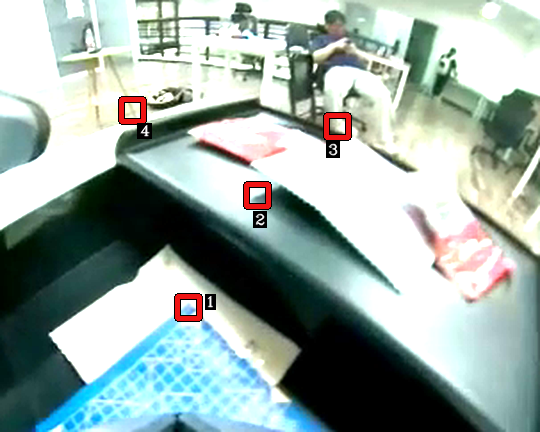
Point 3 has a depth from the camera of 107.9 inches.
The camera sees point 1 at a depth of 5.1 inches.
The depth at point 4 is 103.4 inches.
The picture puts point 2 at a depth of 5.1 inches.
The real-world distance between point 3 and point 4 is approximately 81.8 inches.
